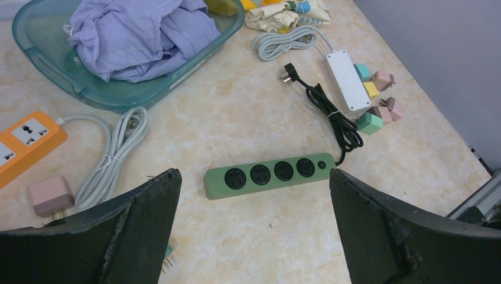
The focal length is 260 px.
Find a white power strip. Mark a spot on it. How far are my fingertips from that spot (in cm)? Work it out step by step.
Where the fingertips would meet: pixel (254, 175), depth ~ 14.9 cm
White power strip: pixel (350, 84), depth ~ 58.1 cm
Forward = object depth - fingertip depth = 58.1 - 14.9 = 43.2 cm
Right of the fingertips ~ 21.9 cm
Down from the fingertips ~ -15.1 cm
Total distance = sqrt(forward**2 + right**2 + down**2) = sqrt(43.2**2 + 21.9**2 + (-15.1)**2) = 50.7 cm
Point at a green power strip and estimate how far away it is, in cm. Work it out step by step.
Pixel: (230, 181)
Edges: (267, 161), (272, 189)
Size in pixels = sqrt((272 - 267)**2 + (189 - 161)**2) = 28 px
Physical size ~ 4.8 cm
Distance = focal length * physical size / size in pixels = 260 * 4.8 / 28 = 44.6 cm
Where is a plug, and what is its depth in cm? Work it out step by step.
Pixel: (395, 106)
Edges: (388, 98), (401, 117)
Size in pixels = sqrt((401 - 388)**2 + (117 - 98)**2) = 23 px
Physical size ~ 5.5 cm
Distance = focal length * physical size / size in pixels = 260 * 5.5 / 23 = 62.2 cm
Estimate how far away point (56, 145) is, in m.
0.393
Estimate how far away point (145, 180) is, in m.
0.412
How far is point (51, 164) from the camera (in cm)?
38.5
